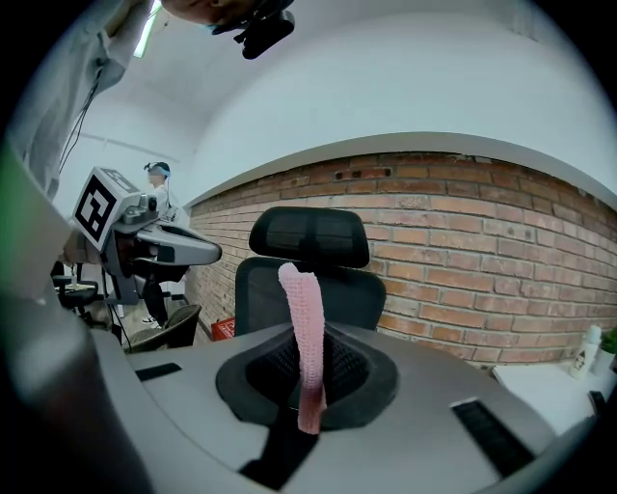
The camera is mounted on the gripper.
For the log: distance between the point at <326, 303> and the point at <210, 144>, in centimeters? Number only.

187.7

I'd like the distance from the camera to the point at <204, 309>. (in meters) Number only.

1.337

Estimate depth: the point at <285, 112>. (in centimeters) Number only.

57.2

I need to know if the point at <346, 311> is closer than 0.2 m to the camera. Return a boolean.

false

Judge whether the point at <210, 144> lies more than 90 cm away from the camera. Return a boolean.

true

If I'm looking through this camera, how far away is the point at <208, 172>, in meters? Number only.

1.111

